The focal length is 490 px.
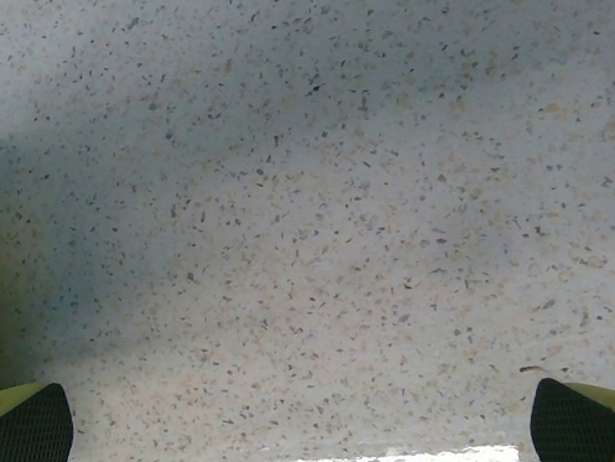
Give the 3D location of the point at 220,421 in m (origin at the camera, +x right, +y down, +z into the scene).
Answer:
(-0.040, 0.087, 0.221)

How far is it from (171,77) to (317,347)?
14.3 cm

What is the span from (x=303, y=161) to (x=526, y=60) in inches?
3.73

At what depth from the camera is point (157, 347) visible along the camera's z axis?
23.1cm

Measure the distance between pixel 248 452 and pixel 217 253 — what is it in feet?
0.298

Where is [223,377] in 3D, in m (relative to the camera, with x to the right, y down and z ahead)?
(-0.039, 0.067, 0.221)

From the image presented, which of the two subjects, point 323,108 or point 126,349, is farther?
point 126,349

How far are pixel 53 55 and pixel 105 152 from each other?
64mm

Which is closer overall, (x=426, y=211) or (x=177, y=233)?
(x=426, y=211)

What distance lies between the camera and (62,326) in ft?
0.817

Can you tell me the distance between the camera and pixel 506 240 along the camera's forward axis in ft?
0.607

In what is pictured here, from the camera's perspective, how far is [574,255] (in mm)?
178

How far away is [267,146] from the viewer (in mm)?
214

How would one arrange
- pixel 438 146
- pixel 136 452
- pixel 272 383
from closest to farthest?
pixel 438 146, pixel 272 383, pixel 136 452

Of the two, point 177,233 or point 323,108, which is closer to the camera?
point 323,108

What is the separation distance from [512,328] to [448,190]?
0.190 ft

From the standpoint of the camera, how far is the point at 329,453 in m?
0.206

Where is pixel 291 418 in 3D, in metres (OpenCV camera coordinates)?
(-0.007, 0.081, 0.211)

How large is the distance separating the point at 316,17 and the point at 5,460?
0.629 ft

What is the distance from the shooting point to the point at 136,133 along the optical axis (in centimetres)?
23.5

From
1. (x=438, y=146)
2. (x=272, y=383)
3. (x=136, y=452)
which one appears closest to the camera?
(x=438, y=146)

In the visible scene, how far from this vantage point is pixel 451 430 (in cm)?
19.1

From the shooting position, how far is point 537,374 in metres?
0.182
